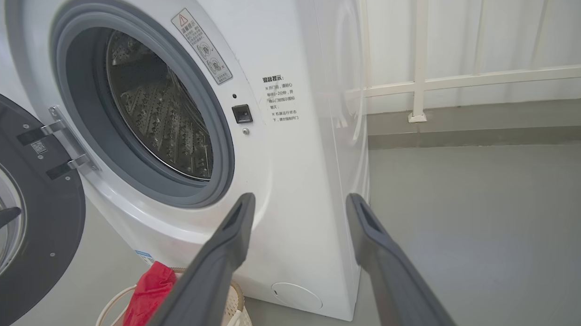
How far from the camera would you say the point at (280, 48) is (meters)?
Close to 0.182 m.
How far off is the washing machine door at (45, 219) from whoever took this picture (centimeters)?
Looks like 37.1 cm.
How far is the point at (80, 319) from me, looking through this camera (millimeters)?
Close to 562 mm.
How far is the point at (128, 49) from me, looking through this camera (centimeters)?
Looks like 41.8 cm.
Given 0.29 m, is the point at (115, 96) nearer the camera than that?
no
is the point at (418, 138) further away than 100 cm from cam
no
